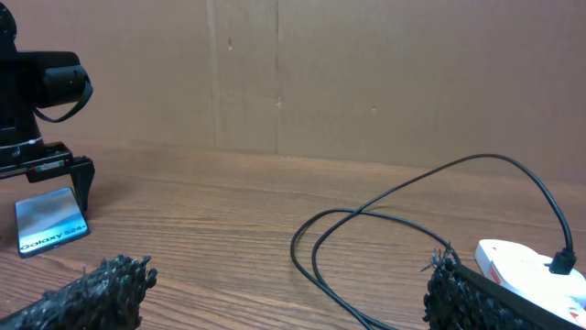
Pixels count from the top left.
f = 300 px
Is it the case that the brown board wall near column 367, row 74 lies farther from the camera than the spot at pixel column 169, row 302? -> yes
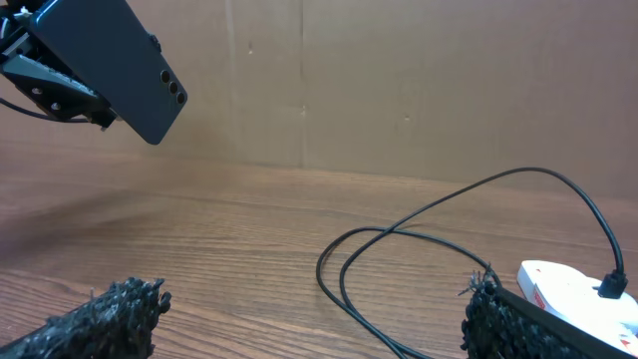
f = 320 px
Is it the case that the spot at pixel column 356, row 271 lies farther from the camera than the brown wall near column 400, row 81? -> no
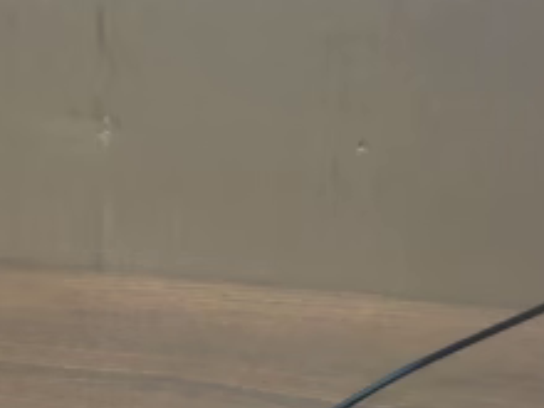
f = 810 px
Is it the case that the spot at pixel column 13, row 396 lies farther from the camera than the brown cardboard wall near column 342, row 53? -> no
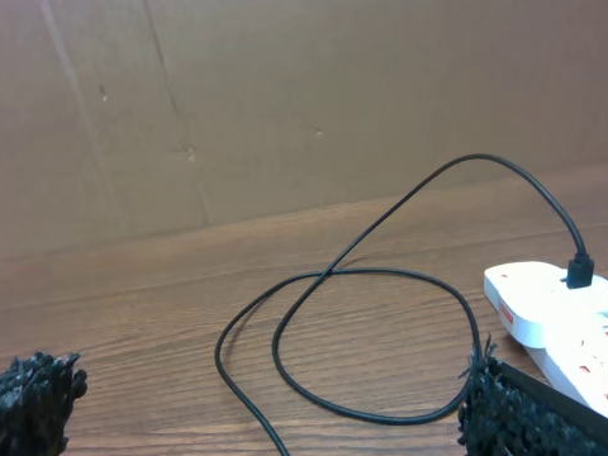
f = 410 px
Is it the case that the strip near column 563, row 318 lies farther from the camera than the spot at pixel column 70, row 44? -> no
